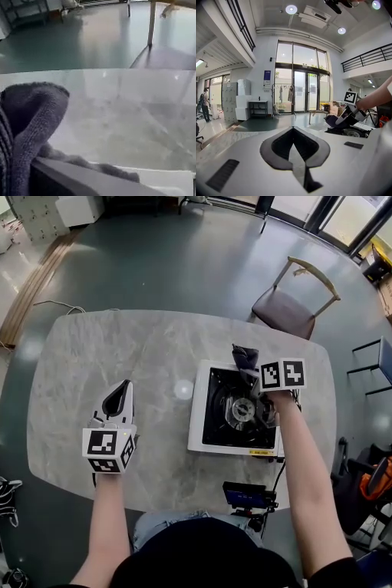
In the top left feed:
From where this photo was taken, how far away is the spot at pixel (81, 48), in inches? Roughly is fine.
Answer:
64 in.
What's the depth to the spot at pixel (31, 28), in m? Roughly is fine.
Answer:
2.10 m.
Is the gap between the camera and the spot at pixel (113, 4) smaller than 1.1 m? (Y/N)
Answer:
N.
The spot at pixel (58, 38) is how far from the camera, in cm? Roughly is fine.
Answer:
179 cm.
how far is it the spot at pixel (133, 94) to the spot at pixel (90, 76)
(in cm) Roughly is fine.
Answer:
9 cm.
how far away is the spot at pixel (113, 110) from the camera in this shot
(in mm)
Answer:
250 mm.
